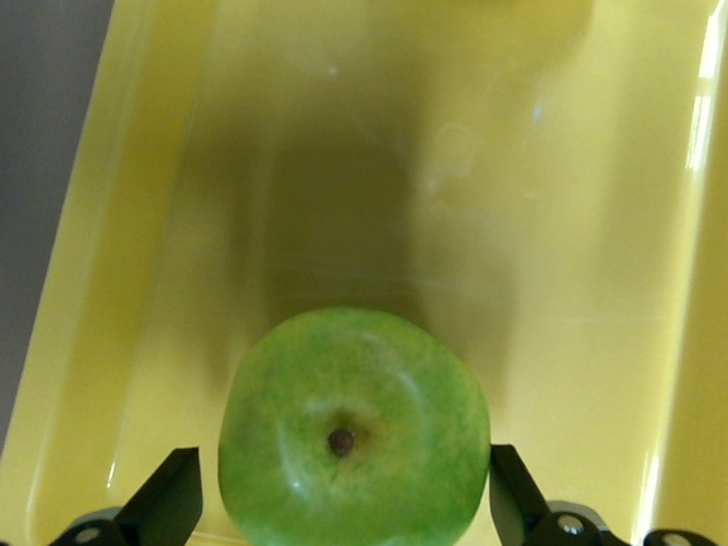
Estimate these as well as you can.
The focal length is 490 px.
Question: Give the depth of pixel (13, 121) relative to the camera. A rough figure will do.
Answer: 0.20 meters or so.

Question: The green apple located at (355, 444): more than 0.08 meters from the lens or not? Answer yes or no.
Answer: Yes

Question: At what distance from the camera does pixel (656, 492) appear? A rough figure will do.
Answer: 0.19 meters.

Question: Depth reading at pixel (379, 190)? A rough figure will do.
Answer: Its depth is about 0.20 meters.

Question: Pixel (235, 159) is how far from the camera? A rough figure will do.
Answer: Somewhere near 0.20 meters.

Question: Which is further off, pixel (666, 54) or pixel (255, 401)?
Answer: Probably pixel (666, 54).

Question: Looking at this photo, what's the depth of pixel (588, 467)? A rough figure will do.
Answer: I'd say 0.19 meters.

